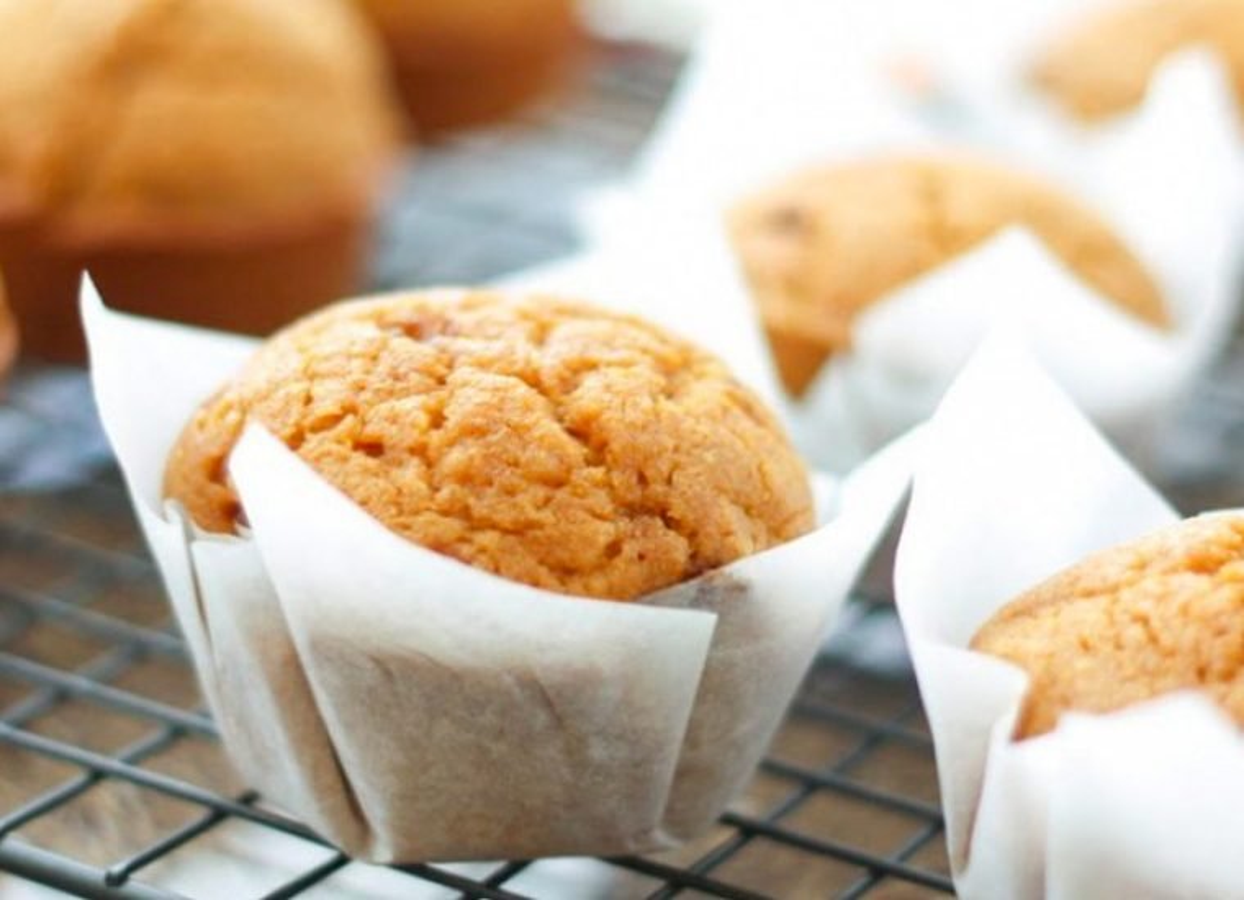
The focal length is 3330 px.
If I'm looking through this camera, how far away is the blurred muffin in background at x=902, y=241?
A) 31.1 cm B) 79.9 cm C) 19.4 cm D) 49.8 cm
D)
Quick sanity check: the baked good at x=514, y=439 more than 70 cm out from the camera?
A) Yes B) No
B)
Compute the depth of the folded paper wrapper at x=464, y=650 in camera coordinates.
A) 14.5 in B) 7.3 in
A)
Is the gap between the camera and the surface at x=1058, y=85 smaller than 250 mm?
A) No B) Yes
A)
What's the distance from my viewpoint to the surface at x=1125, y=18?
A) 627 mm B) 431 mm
A)
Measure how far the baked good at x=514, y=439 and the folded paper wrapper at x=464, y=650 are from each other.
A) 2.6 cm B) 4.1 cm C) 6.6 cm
A)
